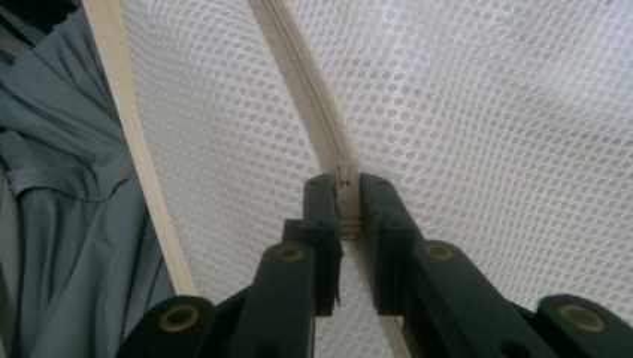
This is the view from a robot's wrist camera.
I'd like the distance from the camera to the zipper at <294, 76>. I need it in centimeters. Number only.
10.1
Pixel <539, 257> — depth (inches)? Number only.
5.5
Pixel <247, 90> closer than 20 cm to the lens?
Yes.
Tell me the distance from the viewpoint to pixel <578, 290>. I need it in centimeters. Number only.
13.3
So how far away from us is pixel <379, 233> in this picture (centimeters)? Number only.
7.3
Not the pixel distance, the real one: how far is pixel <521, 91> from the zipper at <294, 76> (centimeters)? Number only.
9.3
